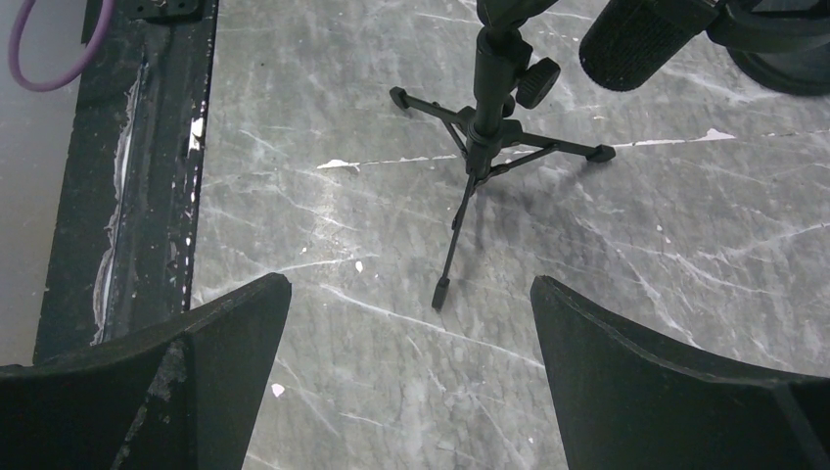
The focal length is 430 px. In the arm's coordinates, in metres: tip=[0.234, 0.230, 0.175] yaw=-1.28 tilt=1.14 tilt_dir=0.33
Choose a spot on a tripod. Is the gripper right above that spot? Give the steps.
Tripod: pixel (493, 132)
Going straight down, the gripper lands at: (432, 320)
Offset right in the picture ≈ 0.041 m
Offset up in the picture ≈ 0.097 m
Picture right, in the arm's axes = (cos(yaw), sin(yaw)) = (cos(-1.28), sin(-1.28)) = (0.287, -0.958)
Picture up, in the arm's axes = (-sin(yaw), cos(yaw)) = (0.958, 0.287)
Move = offset right × picture right + offset up × picture up = 0.041 × (0.287, -0.958) + 0.097 × (0.958, 0.287) = (0.105, -0.011) m
New position = tip + move = (0.234, 0.230) + (0.105, -0.011) = (0.339, 0.219) m
Length of the move = √(0.105² + (-0.011)²) = 0.106 m
Lined up (within 0.02 m)? 0.106 ≥ 0.02, so no
